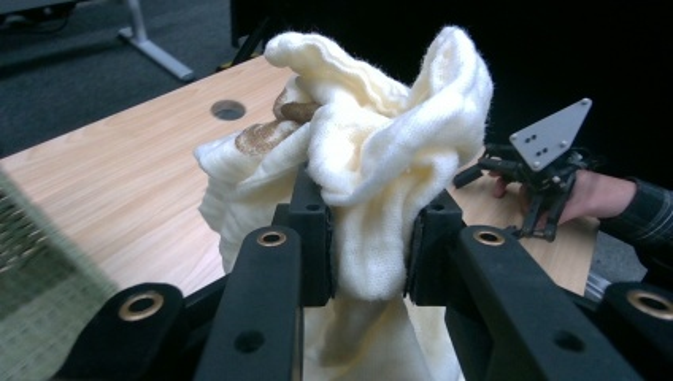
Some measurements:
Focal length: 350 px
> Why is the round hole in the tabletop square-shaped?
It isn't square; it's round.
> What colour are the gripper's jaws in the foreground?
Black, with brass-coloured rings
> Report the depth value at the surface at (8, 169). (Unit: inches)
Roughly 14.9in.
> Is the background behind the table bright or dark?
Much of the background is very dark, especially on the upper right.
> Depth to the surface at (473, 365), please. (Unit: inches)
The depth is 2.7in.
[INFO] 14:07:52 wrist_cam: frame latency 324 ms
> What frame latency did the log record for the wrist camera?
The log recorded a frame latency of 324 ms.
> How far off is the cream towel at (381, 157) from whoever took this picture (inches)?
That's 3.3in.
